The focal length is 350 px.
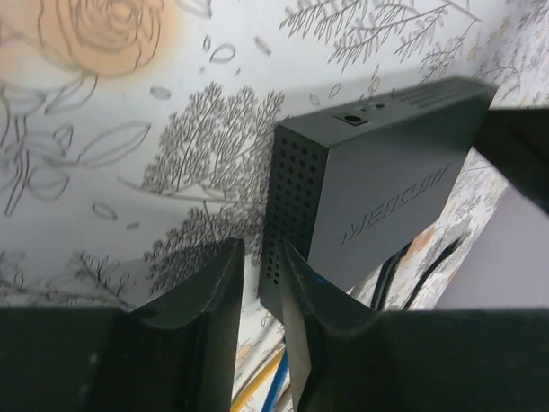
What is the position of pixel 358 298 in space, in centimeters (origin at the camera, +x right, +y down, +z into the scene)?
(7.3, 8.0, 30.9)

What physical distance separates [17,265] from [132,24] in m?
0.068

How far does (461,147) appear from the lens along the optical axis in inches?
8.67

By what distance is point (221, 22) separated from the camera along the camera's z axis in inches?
3.80

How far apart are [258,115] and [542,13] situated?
28.9cm

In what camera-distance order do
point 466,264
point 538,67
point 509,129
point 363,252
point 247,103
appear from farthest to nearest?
point 466,264 → point 538,67 → point 509,129 → point 363,252 → point 247,103

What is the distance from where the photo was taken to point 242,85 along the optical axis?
112 millimetres

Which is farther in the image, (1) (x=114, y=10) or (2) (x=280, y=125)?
(2) (x=280, y=125)

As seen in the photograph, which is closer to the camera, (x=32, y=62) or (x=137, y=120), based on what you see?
(x=32, y=62)

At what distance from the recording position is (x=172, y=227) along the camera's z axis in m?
0.120

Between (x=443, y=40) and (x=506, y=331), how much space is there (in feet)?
0.650

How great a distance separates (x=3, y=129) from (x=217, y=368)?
70 mm

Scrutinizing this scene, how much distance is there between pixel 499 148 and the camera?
0.752ft

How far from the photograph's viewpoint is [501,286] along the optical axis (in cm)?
65.6

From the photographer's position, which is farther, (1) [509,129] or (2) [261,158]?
(1) [509,129]

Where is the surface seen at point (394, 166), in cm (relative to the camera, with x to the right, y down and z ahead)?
(5.5, -1.8, 16.4)

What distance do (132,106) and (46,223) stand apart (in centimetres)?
3.8

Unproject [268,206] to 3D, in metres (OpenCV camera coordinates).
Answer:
(-0.003, 0.000, 0.151)

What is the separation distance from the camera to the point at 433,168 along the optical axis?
0.204 meters

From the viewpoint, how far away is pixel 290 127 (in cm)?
12.9

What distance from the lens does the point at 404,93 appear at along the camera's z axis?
0.587ft

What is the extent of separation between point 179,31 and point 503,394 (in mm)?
96

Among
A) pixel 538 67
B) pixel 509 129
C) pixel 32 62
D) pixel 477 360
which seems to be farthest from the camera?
pixel 538 67
